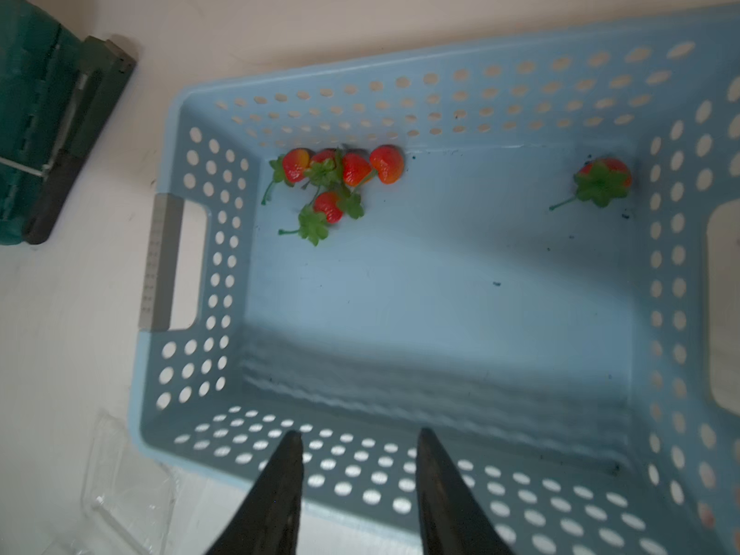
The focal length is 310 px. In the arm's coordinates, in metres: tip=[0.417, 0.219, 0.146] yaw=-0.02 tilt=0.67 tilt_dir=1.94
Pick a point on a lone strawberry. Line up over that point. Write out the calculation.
Lone strawberry: at (601, 183)
Where the gripper would land: (402, 380)
Offset right in the picture ≈ 0.122 m
Offset up in the picture ≈ 0.114 m
Picture right, in the arm's axes = (cos(yaw), sin(yaw)) = (cos(-0.02), sin(-0.02)) = (1.000, -0.020)
Picture up, in the arm's axes = (-sin(yaw), cos(yaw)) = (0.020, 1.000)
Move = offset right × picture right + offset up × picture up = 0.122 × (1.000, -0.020) + 0.114 × (0.020, 1.000) = (0.124, 0.112) m
Target = tip + move = (0.417, 0.219) + (0.124, 0.112) = (0.541, 0.331) m
Length of the move = √(0.124² + 0.112²) = 0.167 m
Lined up before moving (within 0.02 m)? 0.167 ≥ 0.02, so no
